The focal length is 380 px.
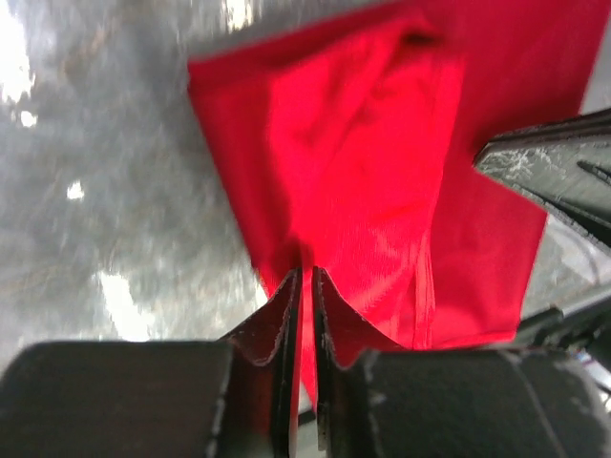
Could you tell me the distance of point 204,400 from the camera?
0.035 m

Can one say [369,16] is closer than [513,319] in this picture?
Yes

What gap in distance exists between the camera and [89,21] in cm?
8.9

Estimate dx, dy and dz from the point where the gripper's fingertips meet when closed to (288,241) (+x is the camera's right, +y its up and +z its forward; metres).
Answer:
(-0.007, 0.014, -0.010)

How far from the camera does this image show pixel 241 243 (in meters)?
0.148

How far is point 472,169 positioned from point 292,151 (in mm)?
94

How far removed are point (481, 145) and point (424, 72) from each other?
5.3 centimetres

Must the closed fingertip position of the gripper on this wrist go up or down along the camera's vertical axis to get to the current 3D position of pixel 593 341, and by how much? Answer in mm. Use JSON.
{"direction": "down", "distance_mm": 96}

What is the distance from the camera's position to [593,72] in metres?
0.174

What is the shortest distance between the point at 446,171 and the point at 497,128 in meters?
0.028

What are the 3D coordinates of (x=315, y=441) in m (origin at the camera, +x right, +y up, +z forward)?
(0.004, -0.160, 0.282)

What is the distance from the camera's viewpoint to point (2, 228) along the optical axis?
10.8cm

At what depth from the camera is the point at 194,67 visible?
0.103m

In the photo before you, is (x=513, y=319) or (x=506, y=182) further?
(x=513, y=319)

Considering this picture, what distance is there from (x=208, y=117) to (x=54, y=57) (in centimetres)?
3.9

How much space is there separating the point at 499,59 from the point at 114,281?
16.5 centimetres

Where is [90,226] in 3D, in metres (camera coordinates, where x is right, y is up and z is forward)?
(-0.071, 0.001, 0.119)

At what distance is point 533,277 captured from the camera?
0.913 ft

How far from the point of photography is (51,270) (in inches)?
4.79

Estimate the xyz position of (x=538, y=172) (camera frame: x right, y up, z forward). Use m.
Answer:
(0.090, 0.023, 0.146)

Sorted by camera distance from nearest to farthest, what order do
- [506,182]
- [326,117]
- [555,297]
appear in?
1. [326,117]
2. [506,182]
3. [555,297]

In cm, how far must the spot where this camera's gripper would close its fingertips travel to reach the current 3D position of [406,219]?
5.0

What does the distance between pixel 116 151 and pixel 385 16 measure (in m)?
0.090

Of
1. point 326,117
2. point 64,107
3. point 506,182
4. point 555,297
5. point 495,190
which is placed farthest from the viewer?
point 555,297

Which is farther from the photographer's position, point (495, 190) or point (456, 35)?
point (495, 190)

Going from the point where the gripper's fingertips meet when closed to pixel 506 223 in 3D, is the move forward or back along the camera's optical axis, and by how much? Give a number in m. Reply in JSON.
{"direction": "forward", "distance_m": 0.050}

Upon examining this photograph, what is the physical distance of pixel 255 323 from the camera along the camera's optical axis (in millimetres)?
90
